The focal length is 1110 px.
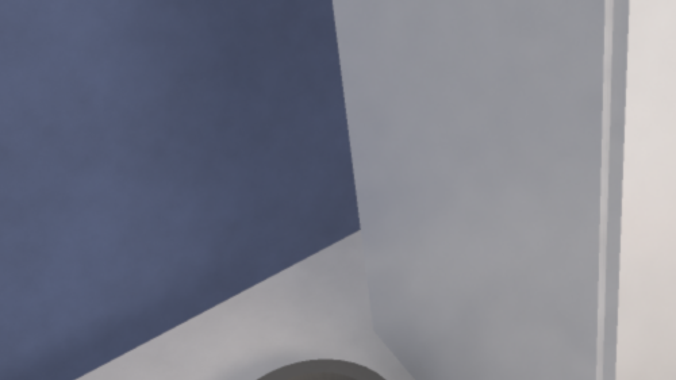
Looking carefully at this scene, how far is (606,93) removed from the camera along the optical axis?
15.23 inches

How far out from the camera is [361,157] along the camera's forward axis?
24.90 inches

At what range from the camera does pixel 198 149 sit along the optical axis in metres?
0.845

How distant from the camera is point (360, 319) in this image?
0.728m

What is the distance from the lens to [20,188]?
2.526 ft

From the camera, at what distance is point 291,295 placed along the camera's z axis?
29.87 inches

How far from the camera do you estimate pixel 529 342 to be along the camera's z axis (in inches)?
19.97

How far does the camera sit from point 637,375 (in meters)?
0.456
